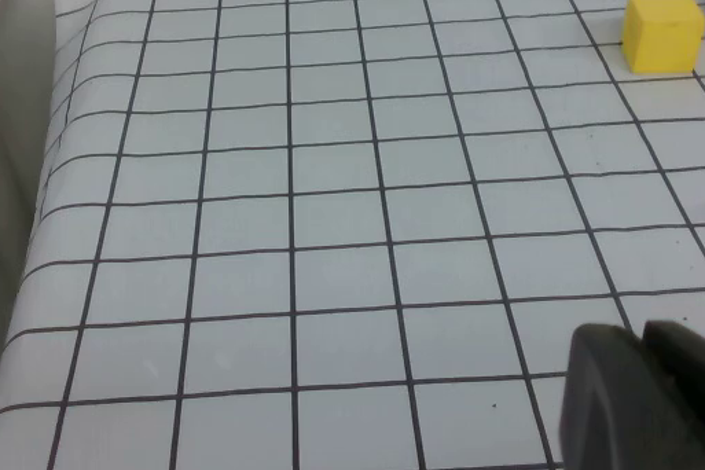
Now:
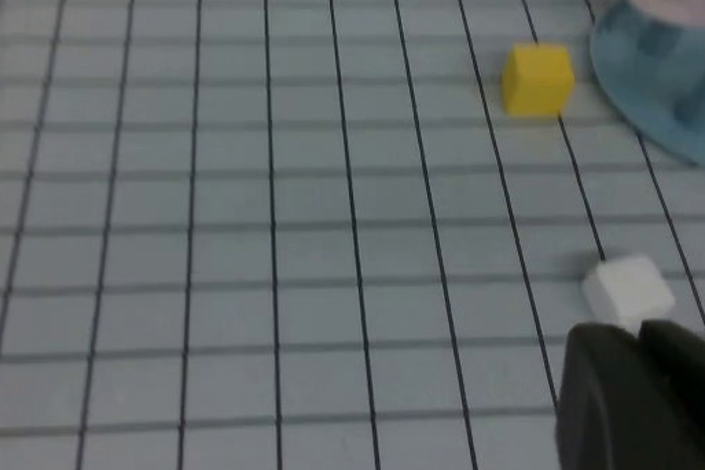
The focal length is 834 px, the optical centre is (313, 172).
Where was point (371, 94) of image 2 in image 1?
[477, 66]
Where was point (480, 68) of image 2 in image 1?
[594, 35]
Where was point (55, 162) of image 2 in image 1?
[147, 142]
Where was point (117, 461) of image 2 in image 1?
[223, 420]
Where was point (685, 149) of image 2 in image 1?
out of view
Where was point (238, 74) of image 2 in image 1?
[331, 59]
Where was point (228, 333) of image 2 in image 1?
[342, 289]
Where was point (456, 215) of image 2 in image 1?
[593, 168]
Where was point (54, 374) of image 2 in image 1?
[148, 336]
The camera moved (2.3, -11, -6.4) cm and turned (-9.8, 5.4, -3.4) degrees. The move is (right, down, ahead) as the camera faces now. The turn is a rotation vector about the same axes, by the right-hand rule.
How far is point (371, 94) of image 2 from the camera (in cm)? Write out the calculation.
Match in image 1: (477, 66)
Lens distortion: small
Corrected for the turn = (477, 66) rotated by (9.8, -5.4, 3.4) degrees = (411, -73)
Parallax in y = -73 - 94 = -167 px
Pixels from centre = -73 - 172 = -245 px
Depth = (focal length * move down - pixels from centre * move ahead) / parallax = (834 * (-11) - (-245) * (-6.4)) / (-167) = (-9174 - 1568) / (-167) = -10742 / (-167) = 64.3 cm
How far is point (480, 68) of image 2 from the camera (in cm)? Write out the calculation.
Match in image 1: (594, 35)
Lens distortion: small
Corrected for the turn = (594, 35) rotated by (9.8, -5.4, 3.4) degrees = (530, -96)
Parallax in y = -96 - 68 = -164 px
Pixels from centre = -96 - 172 = -268 px
Depth = (focal length * move down - pixels from centre * move ahead) / parallax = (834 * (-11) - (-268) * (-6.4)) / (-164) = (-9174 - 1715.2) / (-164) = -10889.2 / (-164) = 66.4 cm
